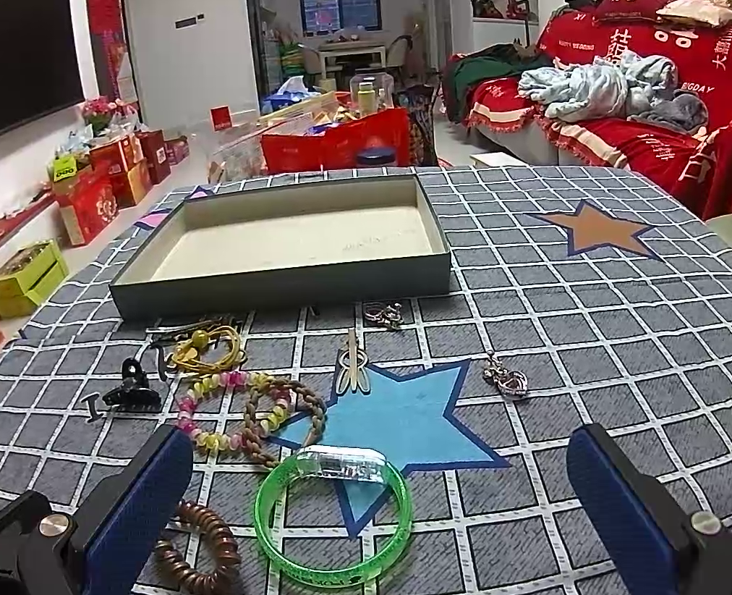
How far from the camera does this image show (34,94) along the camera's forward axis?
1893 millimetres

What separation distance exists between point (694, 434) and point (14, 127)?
2.855 metres

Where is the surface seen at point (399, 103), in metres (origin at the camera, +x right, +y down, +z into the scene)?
(0.082, -0.486, 1.045)

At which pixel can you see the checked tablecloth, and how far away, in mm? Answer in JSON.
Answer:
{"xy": [607, 315], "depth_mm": 305}

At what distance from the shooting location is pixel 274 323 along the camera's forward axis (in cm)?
33.4

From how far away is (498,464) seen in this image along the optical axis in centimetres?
21.1

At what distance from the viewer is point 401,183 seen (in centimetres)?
50.6

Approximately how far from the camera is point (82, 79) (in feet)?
8.246

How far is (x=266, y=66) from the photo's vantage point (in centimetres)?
499.7

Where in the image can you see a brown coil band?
(199, 547)

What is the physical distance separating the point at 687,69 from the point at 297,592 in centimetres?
208.3

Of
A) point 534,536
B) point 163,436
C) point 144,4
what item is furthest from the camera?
point 144,4

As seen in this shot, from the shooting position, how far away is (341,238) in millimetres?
444

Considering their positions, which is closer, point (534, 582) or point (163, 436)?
point (163, 436)

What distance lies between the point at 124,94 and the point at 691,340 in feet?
13.499

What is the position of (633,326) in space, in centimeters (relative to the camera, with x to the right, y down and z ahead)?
(20.0, 2.1, 29.0)

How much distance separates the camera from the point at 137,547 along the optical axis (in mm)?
76

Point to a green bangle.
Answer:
(334, 522)

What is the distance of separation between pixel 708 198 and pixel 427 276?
867 mm

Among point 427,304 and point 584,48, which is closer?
point 427,304

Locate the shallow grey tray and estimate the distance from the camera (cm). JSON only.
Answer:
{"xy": [282, 283], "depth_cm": 33.9}
